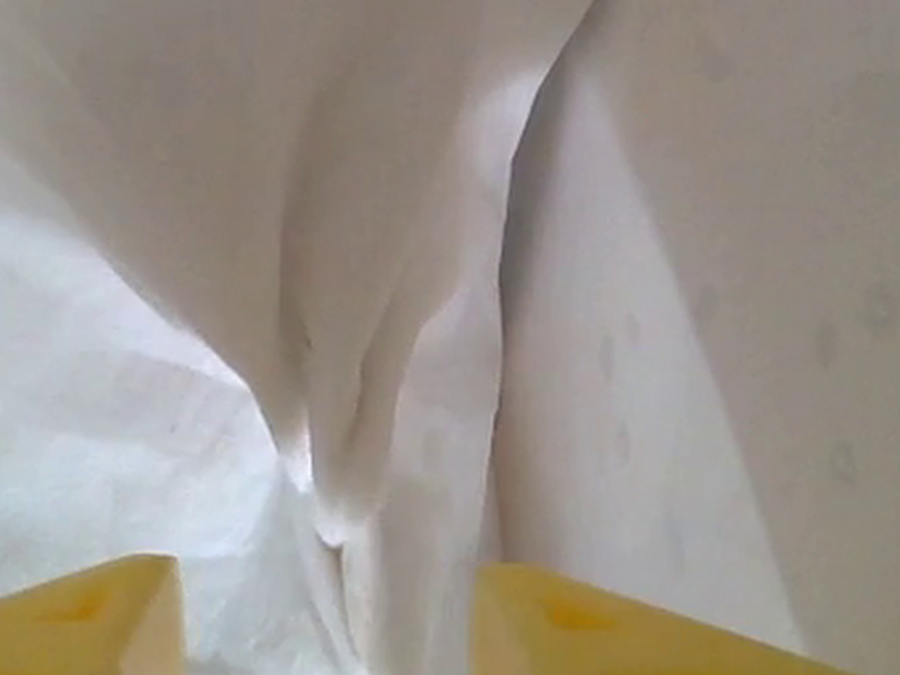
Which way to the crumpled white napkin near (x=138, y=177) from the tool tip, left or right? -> left
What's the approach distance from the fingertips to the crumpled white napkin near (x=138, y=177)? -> 2.9 cm
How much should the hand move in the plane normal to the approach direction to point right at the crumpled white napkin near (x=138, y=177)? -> 2.0 cm to the left, 3.0 cm up
